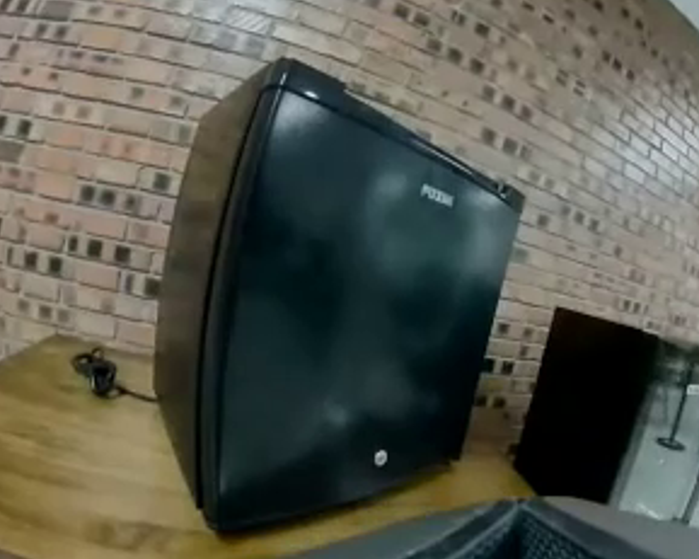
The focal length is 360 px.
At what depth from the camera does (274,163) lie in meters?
0.340

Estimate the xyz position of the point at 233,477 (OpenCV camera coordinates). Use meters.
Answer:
(-0.131, 0.196, 0.370)

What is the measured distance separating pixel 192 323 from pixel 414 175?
0.289 meters

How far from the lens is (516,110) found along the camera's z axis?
96.9 cm

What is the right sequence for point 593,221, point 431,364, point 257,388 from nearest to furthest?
point 257,388 → point 431,364 → point 593,221

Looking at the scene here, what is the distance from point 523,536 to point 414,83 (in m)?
1.055

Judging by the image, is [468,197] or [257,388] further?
[468,197]

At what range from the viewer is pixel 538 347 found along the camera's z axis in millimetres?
1071

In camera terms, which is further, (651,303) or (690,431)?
(651,303)

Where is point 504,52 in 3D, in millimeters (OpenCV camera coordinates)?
(402, -698, 942)

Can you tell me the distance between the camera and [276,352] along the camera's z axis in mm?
375

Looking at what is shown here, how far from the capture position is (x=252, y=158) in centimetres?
33.8

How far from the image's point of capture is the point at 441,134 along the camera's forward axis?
0.964m

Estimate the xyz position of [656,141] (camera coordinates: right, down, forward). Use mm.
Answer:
(1112, -580, 1020)

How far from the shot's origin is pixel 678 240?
3.561ft

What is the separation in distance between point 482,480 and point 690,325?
1447mm

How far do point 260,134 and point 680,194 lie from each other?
1.588 m

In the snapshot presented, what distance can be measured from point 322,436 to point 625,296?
124.6 cm

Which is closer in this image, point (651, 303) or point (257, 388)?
point (257, 388)

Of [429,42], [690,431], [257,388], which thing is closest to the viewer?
[257,388]

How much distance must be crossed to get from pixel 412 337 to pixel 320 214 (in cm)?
19.4

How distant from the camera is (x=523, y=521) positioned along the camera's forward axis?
81 millimetres

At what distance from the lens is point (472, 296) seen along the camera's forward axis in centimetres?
51.4
